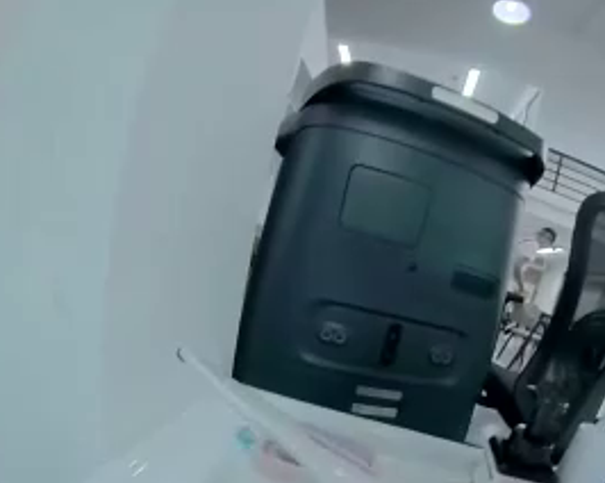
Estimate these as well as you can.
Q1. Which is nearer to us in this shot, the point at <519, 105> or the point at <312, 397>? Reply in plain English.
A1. Of the point at <312, 397> and the point at <519, 105>, the one nearer the lens is the point at <312, 397>.

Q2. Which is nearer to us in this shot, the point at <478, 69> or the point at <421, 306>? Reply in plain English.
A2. Of the point at <421, 306> and the point at <478, 69>, the one nearer the lens is the point at <421, 306>.

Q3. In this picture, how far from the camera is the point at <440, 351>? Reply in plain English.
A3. The point at <440, 351> lies at roughly 617 mm from the camera.

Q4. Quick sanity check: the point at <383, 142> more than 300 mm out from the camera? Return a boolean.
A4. true

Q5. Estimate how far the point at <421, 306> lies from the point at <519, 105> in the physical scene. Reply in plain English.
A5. The real-world distance between the point at <519, 105> and the point at <421, 306> is approximately 6129 mm.

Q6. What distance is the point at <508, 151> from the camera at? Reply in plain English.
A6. In camera coordinates, the point at <508, 151> has a depth of 617 mm.

